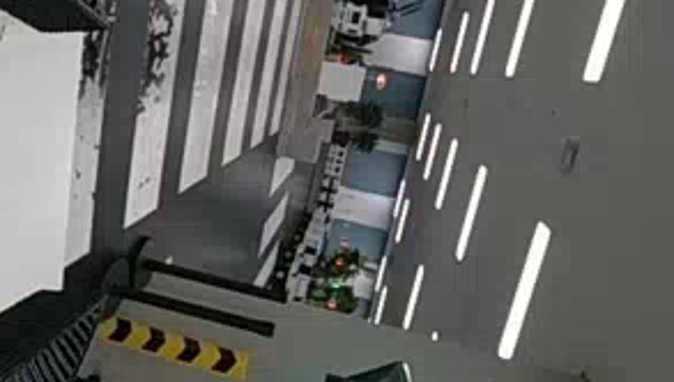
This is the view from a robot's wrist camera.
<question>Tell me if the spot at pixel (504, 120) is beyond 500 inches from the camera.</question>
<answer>no</answer>
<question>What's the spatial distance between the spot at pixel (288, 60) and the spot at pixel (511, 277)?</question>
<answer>around 345.9 centimeters</answer>
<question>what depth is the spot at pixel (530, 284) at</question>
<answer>around 425.6 centimeters</answer>
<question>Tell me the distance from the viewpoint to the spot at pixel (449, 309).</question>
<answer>around 666.5 centimeters</answer>
